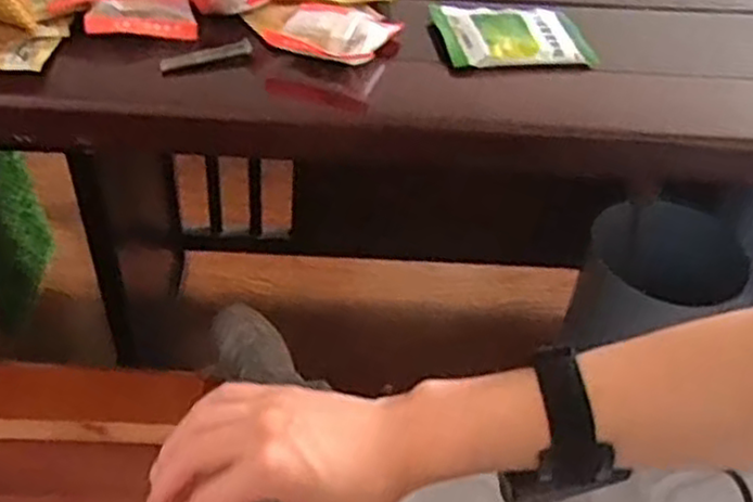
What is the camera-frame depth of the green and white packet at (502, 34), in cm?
50.9
